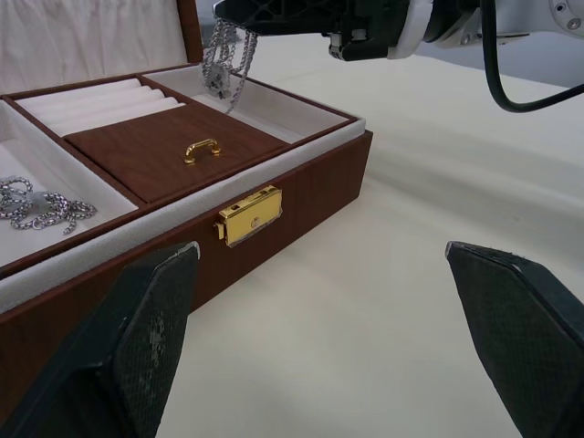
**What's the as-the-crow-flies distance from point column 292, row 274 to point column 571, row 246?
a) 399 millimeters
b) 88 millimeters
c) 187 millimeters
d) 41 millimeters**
c

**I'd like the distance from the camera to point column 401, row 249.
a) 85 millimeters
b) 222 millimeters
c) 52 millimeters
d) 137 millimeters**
b

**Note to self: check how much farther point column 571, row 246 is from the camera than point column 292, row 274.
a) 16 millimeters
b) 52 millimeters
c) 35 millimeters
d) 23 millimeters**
c

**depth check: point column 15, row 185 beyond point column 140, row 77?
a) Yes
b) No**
b

